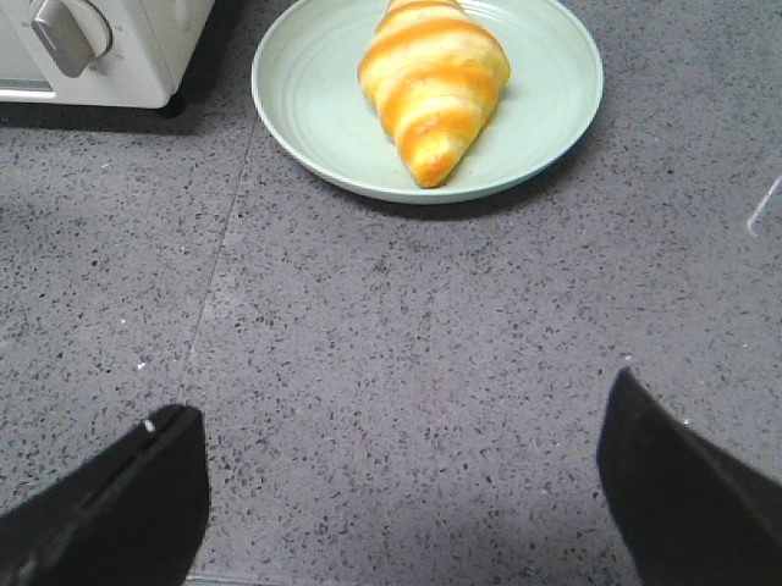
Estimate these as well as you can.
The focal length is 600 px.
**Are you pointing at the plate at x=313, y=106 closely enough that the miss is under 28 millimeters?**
nope

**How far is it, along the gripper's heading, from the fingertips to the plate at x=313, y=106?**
about 10.9 inches

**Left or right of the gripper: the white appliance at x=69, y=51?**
left

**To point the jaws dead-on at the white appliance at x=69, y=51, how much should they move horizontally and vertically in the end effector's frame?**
left: 6.1 inches; up: 2.8 inches

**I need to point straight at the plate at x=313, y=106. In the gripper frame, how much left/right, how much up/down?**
left: 1.9 inches; up: 1.6 inches

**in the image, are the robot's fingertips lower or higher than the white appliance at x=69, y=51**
lower

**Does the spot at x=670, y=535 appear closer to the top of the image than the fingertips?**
nope

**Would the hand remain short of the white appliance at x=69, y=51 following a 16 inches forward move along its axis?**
nope

